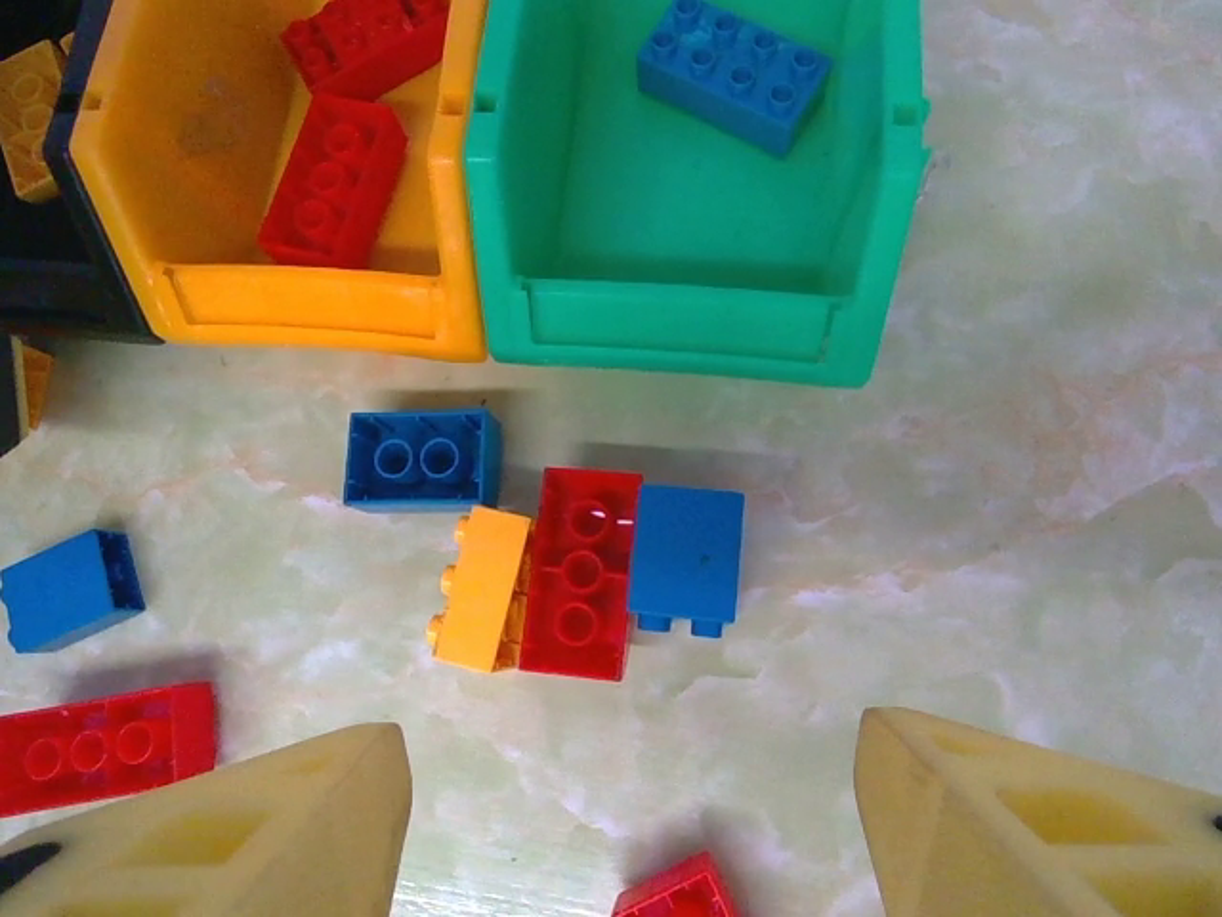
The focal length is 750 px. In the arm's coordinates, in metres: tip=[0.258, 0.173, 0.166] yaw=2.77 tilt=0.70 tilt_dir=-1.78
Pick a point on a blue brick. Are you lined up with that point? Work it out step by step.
Blue brick: pixel (686, 556)
Spot straight below the gripper: (693, 688)
Offset right in the image ≈ 0.002 m
Offset up in the image ≈ 0.039 m
Image right, in the arm's axes = (cos(yaw), sin(yaw)) = (cos(2.77), sin(2.77)) = (-0.932, 0.363)
Image up, in the arm's axes = (-sin(yaw), cos(yaw)) = (-0.363, -0.932)
Move = offset right × image right + offset up × image up = 0.002 × (-0.932, 0.363) + 0.039 × (-0.363, -0.932) = (-0.016, -0.036) m
Target = tip + move = (0.258, 0.173) + (-0.016, -0.036) = (0.242, 0.137) m
Length of the move = √((-0.016)² + (-0.036)²) = 0.039 m
Lined up (within 0.02 m)? 0.039 ≥ 0.02, so no
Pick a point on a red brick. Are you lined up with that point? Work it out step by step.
Red brick: pixel (581, 572)
Spot straight below the gripper: (693, 688)
Offset right in the image ≈ -0.032 m
Offset up in the image ≈ 0.037 m
Image right, in the arm's axes = (cos(yaw), sin(yaw)) = (cos(2.77), sin(2.77)) = (-0.932, 0.363)
Image up, in the arm's axes = (-sin(yaw), cos(yaw)) = (-0.363, -0.932)
Move = offset right × image right + offset up × image up = -0.032 × (-0.932, 0.363) + 0.037 × (-0.363, -0.932) = (0.016, -0.046) m
Target = tip + move = (0.258, 0.173) + (0.016, -0.046) = (0.274, 0.127) m
Length of the move = √(0.016² + (-0.046)²) = 0.049 m
Lined up (within 0.02 m)? 0.049 ≥ 0.02, so no
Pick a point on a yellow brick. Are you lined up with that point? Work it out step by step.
Yellow brick: pixel (480, 587)
Spot straight below the gripper: (693, 688)
Offset right in the image ≈ -0.061 m
Offset up in the image ≈ 0.032 m
Image right, in the arm's axes = (cos(yaw), sin(yaw)) = (cos(2.77), sin(2.77)) = (-0.932, 0.363)
Image up, in the arm's axes = (-sin(yaw), cos(yaw)) = (-0.363, -0.932)
Move = offset right × image right + offset up × image up = -0.061 × (-0.932, 0.363) + 0.032 × (-0.363, -0.932) = (0.045, -0.052) m
Target = tip + move = (0.258, 0.173) + (0.045, -0.052) = (0.303, 0.121) m
Length of the move = √(0.045² + (-0.052)²) = 0.069 m
Lined up (within 0.02 m)? 0.069 ≥ 0.02, so no
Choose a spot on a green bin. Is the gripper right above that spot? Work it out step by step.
Green bin: pixel (669, 316)
Spot straight below the gripper: (693, 688)
Offset right in the image ≈ 0.001 m
Offset up in the image ≈ 0.111 m
Image right, in the arm's axes = (cos(yaw), sin(yaw)) = (cos(2.77), sin(2.77)) = (-0.932, 0.363)
Image up, in the arm's axes = (-sin(yaw), cos(yaw)) = (-0.363, -0.932)
Move = offset right × image right + offset up × image up = 0.001 × (-0.932, 0.363) + 0.111 × (-0.363, -0.932) = (-0.041, -0.103) m
Target = tip + move = (0.258, 0.173) + (-0.041, -0.103) = (0.217, 0.070) m
Length of the move = √((-0.041)² + (-0.103)²) = 0.111 m
Lined up (within 0.02 m)? 0.111 ≥ 0.02, so no
